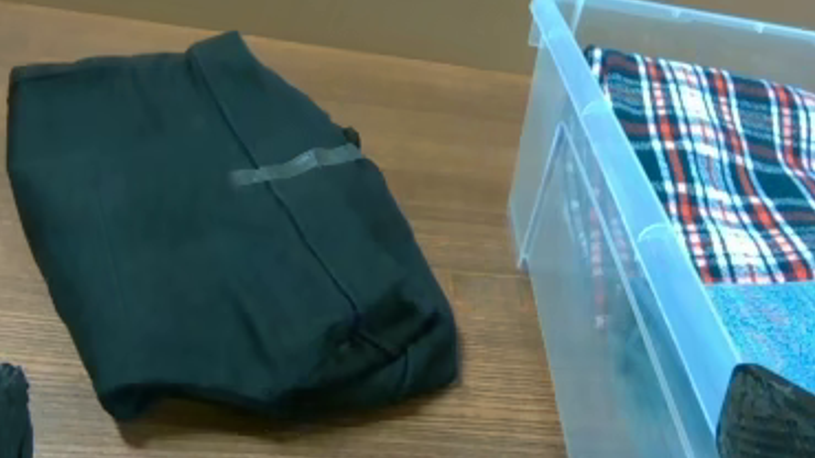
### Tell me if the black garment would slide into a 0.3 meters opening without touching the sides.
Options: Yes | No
Yes

